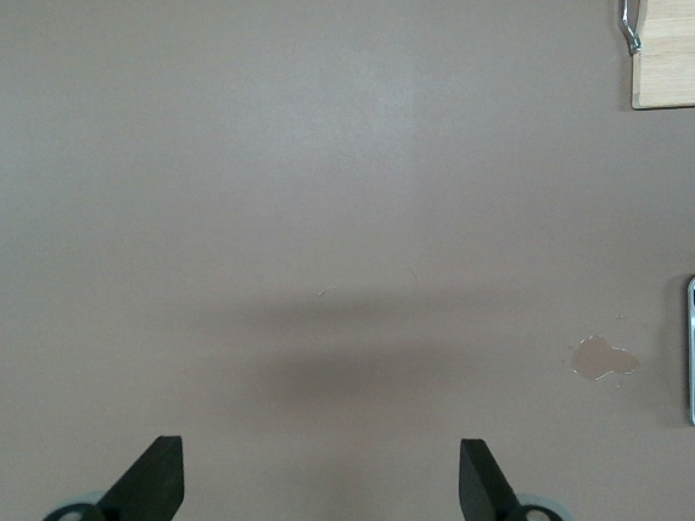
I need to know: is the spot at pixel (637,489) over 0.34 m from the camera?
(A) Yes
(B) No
(A) Yes
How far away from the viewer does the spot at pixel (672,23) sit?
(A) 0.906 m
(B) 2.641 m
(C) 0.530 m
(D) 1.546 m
(C) 0.530 m
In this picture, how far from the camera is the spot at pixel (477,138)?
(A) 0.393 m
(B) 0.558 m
(B) 0.558 m
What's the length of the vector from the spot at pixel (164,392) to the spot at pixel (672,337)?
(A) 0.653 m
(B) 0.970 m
(A) 0.653 m
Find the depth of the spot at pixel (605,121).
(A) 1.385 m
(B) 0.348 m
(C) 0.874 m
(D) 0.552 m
(D) 0.552 m
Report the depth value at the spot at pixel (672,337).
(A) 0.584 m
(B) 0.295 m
(A) 0.584 m
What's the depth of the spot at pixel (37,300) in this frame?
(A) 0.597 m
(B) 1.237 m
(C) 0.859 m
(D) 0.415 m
(A) 0.597 m
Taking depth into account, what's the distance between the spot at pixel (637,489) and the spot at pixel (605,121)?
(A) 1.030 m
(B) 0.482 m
(B) 0.482 m
